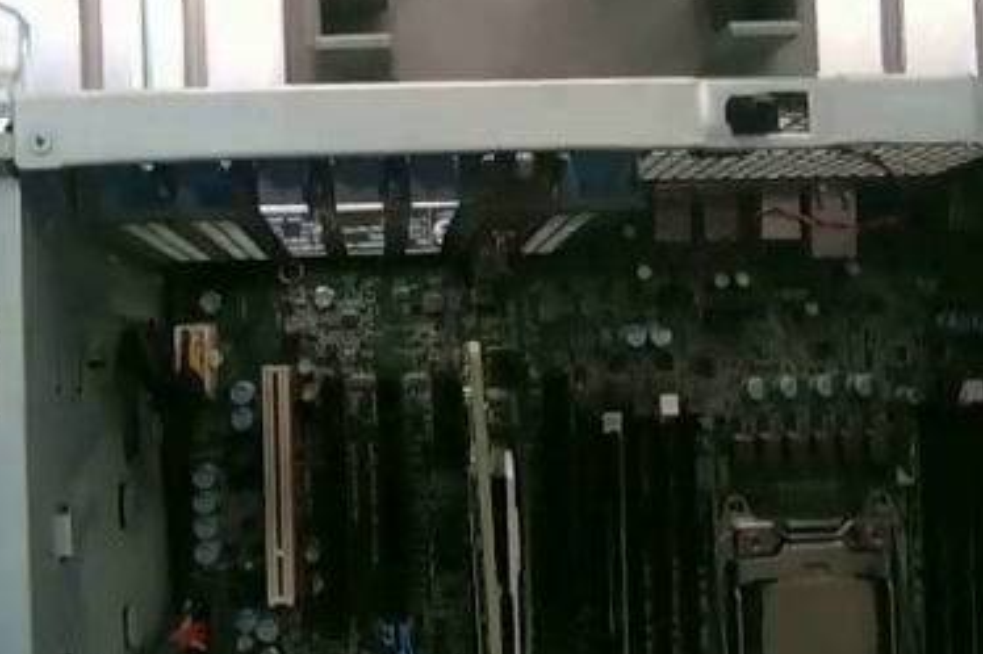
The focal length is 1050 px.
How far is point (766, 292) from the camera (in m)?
0.393
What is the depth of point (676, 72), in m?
0.407
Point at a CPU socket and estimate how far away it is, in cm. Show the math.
Pixel: (818, 642)
Edge pixels: (725, 633), (911, 628)
Size in pixels = √((911 − 725)² + (633 − 628)²) = 186 px
Actual size ≈ 7.2 cm
Distance = focal length × actual size ÷ size in pixels = 1050 × 7.2 ÷ 186 = 40.6 cm
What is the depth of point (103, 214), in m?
0.279
